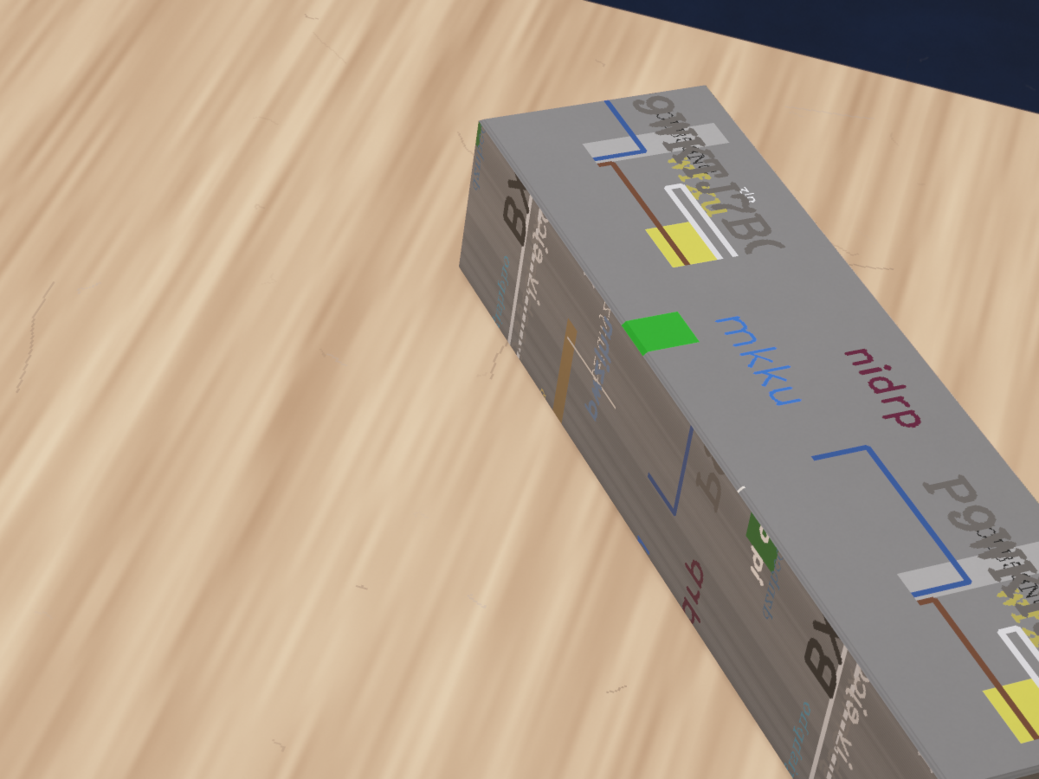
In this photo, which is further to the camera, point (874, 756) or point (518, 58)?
point (518, 58)

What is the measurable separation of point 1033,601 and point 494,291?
139 mm

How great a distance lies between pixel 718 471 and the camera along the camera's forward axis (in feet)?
1.70

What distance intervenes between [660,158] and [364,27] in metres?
0.11

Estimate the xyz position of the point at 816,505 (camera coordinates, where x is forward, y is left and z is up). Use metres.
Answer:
(0.510, -0.049, -0.019)

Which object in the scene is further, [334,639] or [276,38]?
[276,38]

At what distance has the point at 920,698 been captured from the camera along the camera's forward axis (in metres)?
0.48

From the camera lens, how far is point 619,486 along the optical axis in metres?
0.56

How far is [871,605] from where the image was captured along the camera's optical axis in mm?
493

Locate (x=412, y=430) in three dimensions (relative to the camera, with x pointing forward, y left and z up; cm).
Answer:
(56.9, 2.0, -0.8)

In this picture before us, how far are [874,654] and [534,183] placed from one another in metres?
0.13

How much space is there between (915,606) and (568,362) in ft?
0.32

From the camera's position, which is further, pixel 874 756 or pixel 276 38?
pixel 276 38

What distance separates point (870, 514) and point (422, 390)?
0.342ft

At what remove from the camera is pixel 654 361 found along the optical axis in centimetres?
53.4

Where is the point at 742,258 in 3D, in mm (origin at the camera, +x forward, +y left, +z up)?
(560, -41, 24)

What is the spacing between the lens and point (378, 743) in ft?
1.67

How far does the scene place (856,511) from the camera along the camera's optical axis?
51.0 cm

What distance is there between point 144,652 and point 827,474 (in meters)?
0.12

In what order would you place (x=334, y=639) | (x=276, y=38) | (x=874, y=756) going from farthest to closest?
(x=276, y=38) > (x=334, y=639) > (x=874, y=756)

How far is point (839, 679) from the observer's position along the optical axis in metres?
0.49

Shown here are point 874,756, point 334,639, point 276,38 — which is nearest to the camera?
point 874,756

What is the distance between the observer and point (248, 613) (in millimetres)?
527
